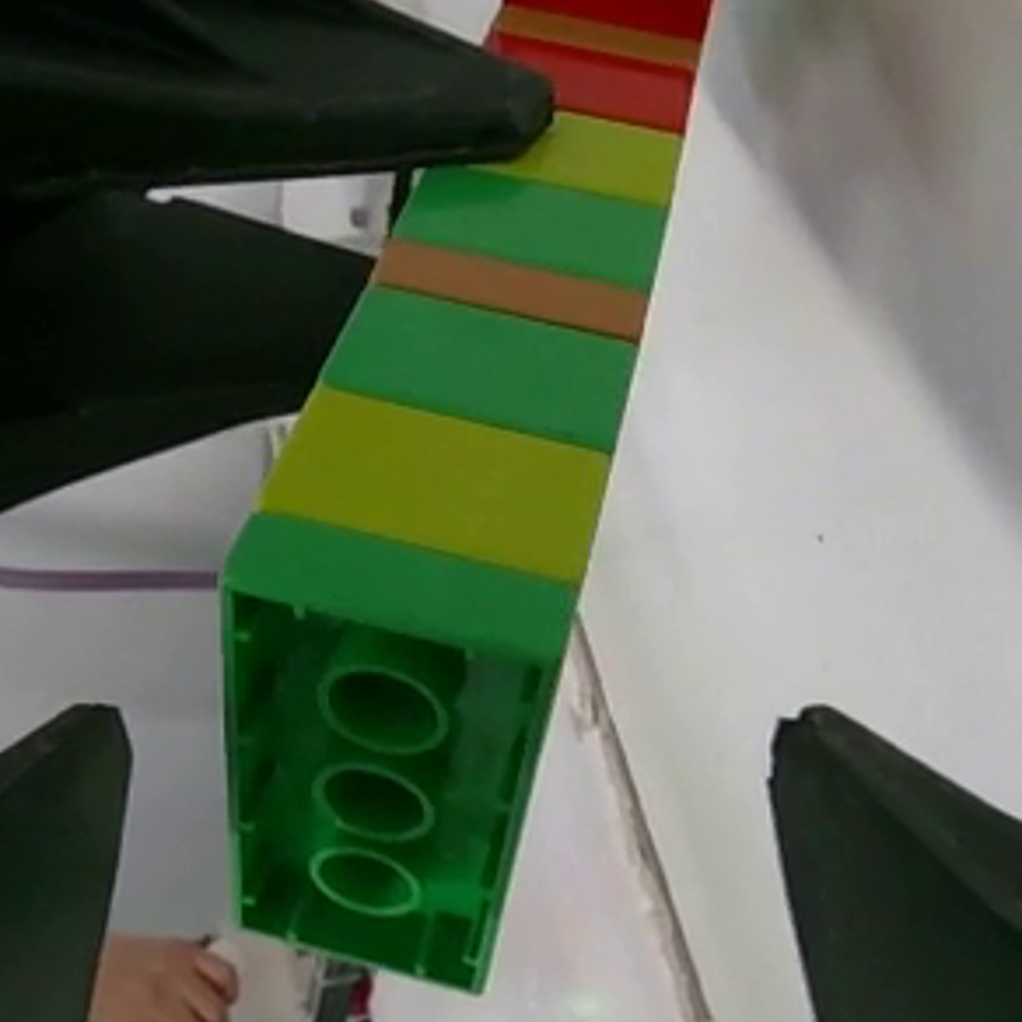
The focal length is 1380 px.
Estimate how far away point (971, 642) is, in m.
0.254
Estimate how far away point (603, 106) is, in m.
0.186
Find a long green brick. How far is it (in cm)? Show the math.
Location: (537, 225)
Endpoints: (413, 197), (659, 251)
Span in the image = √((659 − 413)² + (251 − 197)²) = 252 px
True span ≈ 3.0 cm
Depth = focal length × true span / span in the image = 1380 × 3.0 / 252 = 16.4 cm
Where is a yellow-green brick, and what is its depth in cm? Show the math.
Location: (435, 481)
Endpoints: (287, 448), (597, 521)
Span in the image = √((597 − 287)² + (521 − 448)²) = 318 px
True span ≈ 3.1 cm
Depth = focal length × true span / span in the image = 1380 × 3.1 / 318 = 13.5 cm
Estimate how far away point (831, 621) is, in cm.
30.3
